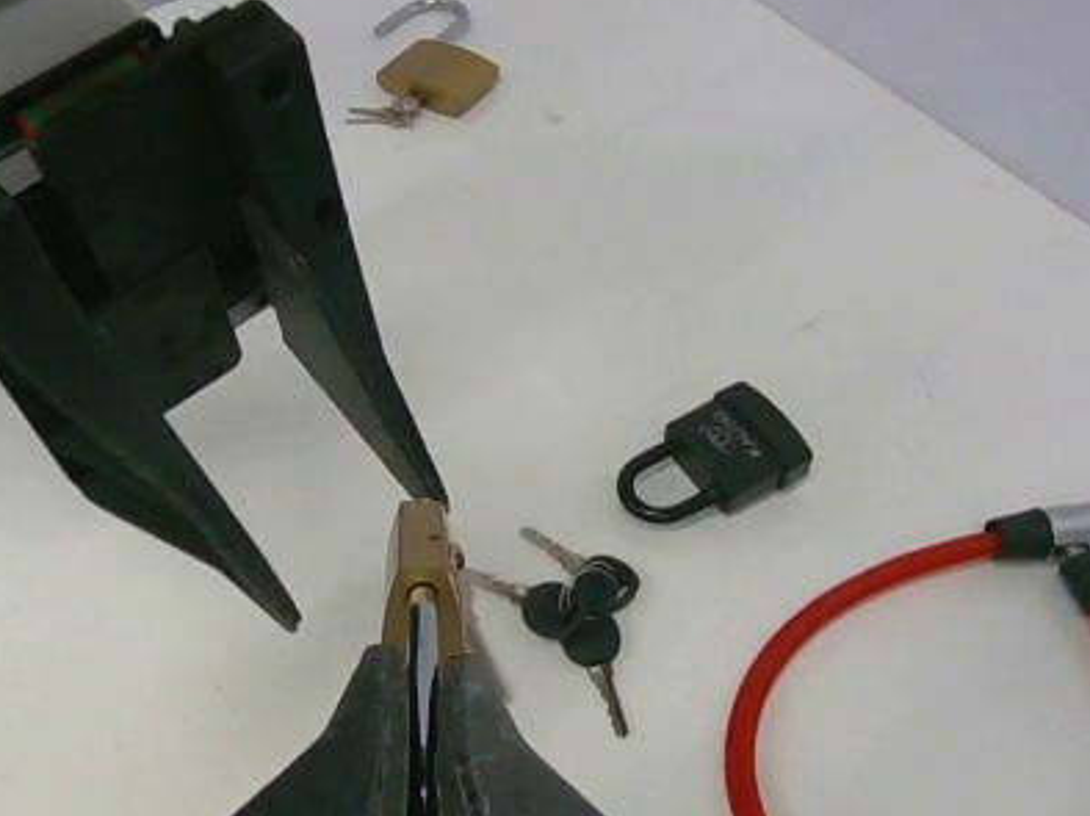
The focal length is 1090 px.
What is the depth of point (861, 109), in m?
0.702
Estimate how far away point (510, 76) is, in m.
0.736
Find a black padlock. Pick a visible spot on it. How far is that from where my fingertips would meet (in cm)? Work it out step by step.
Where the fingertips would meet: at (430, 679), depth: about 14.9 cm
Black padlock: at (737, 446), depth: about 51.3 cm
Ahead = object depth - fingertip depth = 51.3 - 14.9 = 36.4 cm
Right of the fingertips: about 14.3 cm
Down from the fingertips: about -6.5 cm
Straight-line distance = sqrt(ahead^2 + right^2 + down^2) = sqrt(36.4^2 + 14.3^2 + (-6.5)^2) = 39.6 cm
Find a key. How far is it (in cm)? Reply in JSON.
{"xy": [596, 640], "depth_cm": 47.7}
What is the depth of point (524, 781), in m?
0.097
